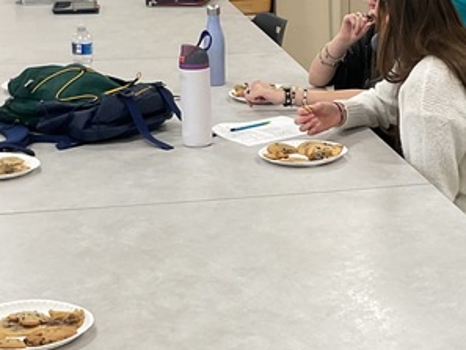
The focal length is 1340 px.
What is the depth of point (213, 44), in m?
4.109
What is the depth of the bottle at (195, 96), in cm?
344.1
